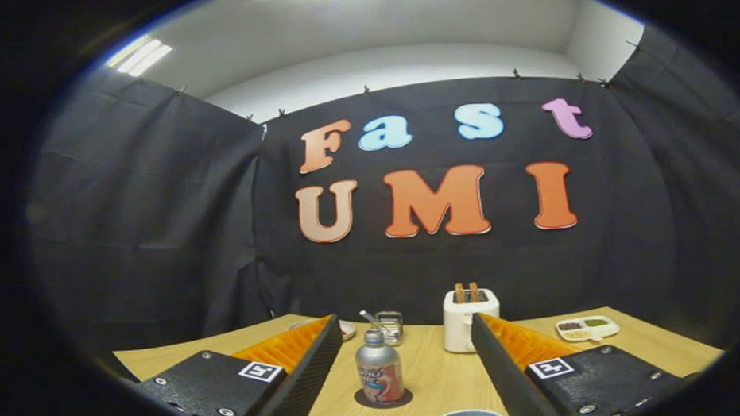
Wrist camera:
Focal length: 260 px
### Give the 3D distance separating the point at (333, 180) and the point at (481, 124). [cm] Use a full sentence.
Measured point to point, the point at (333, 180) and the point at (481, 124) are 64.7 cm apart.

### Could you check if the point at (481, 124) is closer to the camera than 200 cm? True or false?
True

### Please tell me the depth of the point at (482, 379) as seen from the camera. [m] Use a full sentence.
The point at (482, 379) has a depth from the camera of 0.262 m.

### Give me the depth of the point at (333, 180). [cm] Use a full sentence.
Along the camera's viewing axis, the point at (333, 180) is 103.7 cm out.

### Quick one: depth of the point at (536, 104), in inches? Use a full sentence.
Along the camera's viewing axis, the point at (536, 104) is 30.5 in out.

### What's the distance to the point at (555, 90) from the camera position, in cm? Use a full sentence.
The point at (555, 90) is at a depth of 74.6 cm.

